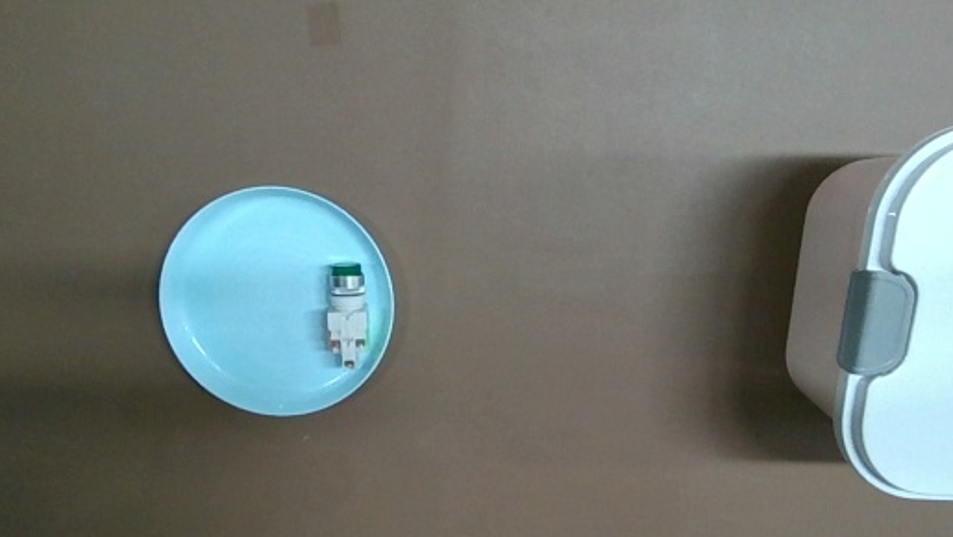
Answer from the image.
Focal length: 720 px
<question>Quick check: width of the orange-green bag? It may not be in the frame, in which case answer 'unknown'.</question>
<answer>unknown</answer>
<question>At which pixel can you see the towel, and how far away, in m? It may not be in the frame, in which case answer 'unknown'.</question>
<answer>unknown</answer>
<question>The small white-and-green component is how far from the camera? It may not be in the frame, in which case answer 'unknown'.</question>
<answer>0.551 m</answer>
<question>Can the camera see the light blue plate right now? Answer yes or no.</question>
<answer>yes</answer>
